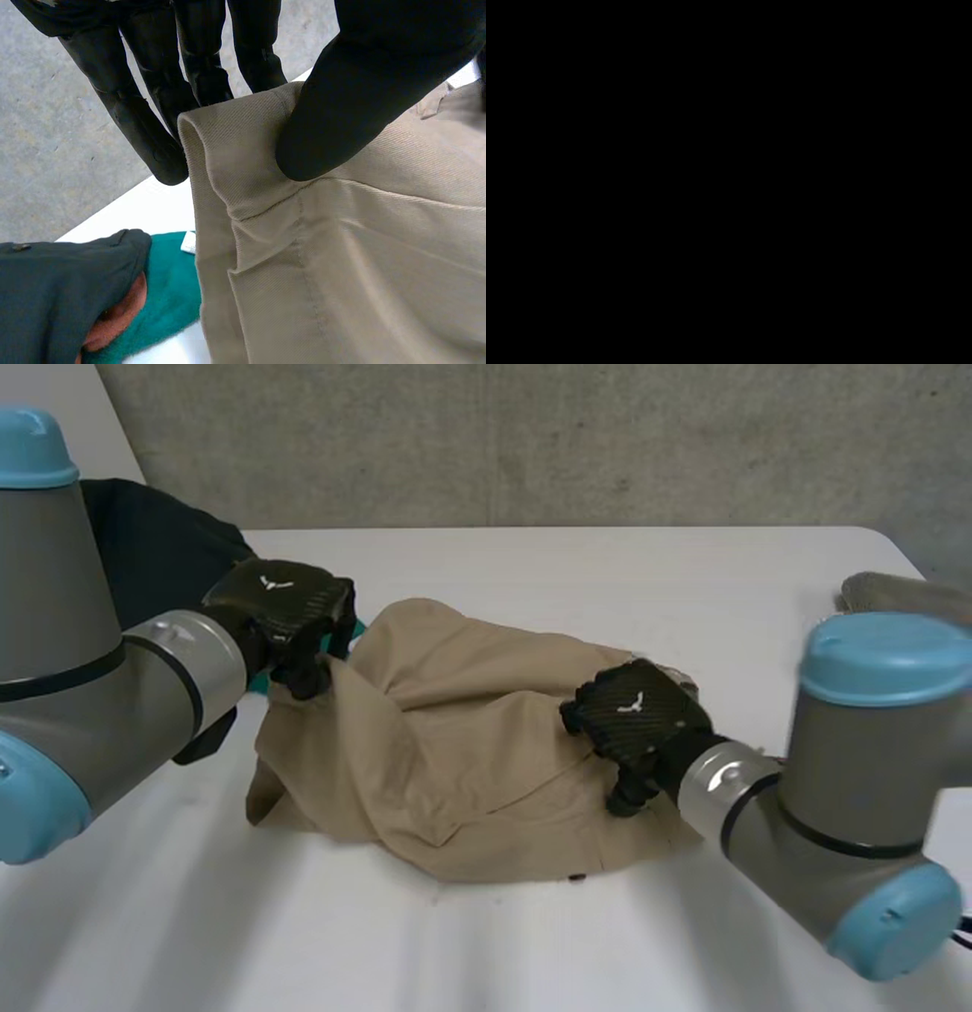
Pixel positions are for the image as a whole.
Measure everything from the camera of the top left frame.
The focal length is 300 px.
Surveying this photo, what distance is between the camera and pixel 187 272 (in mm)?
341

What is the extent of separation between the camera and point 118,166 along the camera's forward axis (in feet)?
2.099

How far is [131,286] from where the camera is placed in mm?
317

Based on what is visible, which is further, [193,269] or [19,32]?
[19,32]

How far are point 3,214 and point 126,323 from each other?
434mm

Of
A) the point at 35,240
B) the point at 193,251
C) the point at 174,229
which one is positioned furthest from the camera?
the point at 35,240

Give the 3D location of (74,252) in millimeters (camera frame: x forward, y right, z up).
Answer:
(296, -169, -68)

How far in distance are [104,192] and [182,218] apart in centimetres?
25.5

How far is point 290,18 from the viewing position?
2.449ft

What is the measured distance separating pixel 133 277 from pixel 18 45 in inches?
18.00

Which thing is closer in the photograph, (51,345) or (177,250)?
(51,345)

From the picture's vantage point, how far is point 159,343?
0.950ft

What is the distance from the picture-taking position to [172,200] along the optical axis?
1.792 feet

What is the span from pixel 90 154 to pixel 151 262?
33.3 cm

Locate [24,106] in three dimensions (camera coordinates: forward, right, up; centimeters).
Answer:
(52.4, -38.9, 13.9)

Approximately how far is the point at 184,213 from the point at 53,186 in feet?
0.967

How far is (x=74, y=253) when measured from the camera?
0.960 ft

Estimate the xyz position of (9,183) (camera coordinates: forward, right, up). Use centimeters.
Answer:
(54.6, -43.3, 0.3)

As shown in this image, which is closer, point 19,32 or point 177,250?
point 177,250

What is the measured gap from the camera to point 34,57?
511 millimetres

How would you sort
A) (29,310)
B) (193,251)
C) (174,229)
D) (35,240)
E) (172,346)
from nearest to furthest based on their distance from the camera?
(29,310) < (172,346) < (193,251) < (174,229) < (35,240)

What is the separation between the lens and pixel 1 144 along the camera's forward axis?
1.713 feet

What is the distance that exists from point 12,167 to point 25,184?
37mm
